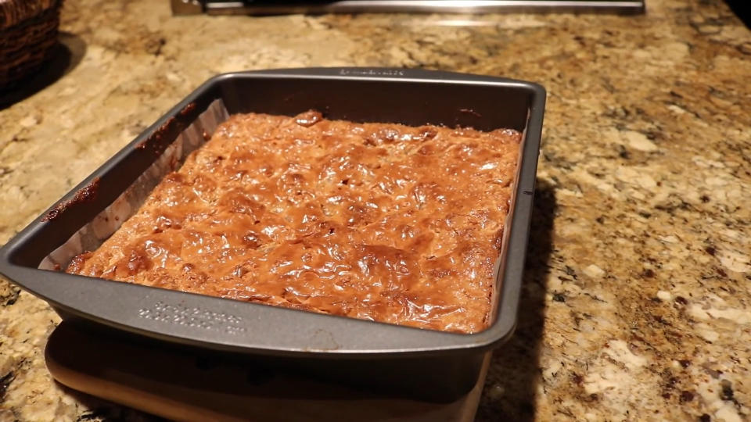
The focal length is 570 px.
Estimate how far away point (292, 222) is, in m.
0.348
